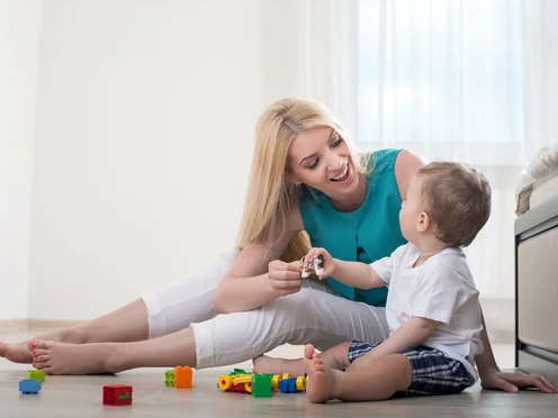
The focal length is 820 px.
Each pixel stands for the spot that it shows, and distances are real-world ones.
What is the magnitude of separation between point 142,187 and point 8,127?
0.72 metres

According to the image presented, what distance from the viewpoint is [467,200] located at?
1.50 m

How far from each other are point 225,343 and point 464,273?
49 cm

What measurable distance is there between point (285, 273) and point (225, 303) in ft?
0.85

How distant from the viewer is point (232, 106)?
4227mm

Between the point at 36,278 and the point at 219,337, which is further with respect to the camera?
the point at 36,278

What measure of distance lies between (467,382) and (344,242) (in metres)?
0.47

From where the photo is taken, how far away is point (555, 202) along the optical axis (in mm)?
1538

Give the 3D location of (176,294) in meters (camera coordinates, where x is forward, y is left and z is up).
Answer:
(1.92, 0.24, -0.20)

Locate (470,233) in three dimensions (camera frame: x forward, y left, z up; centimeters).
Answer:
(152, -35, -4)

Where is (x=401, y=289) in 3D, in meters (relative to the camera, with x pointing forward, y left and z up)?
(1.54, -0.23, -0.15)

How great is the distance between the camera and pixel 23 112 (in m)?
4.22

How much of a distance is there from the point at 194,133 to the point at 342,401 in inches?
121

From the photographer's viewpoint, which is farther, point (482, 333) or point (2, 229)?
point (2, 229)

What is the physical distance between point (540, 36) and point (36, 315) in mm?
2862

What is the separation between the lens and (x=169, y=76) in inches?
169

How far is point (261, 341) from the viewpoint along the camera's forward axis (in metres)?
1.67

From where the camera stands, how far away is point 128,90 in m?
4.31

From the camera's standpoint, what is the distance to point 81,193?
4319 millimetres

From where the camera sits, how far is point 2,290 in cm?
399

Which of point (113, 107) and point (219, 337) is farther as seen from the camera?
point (113, 107)
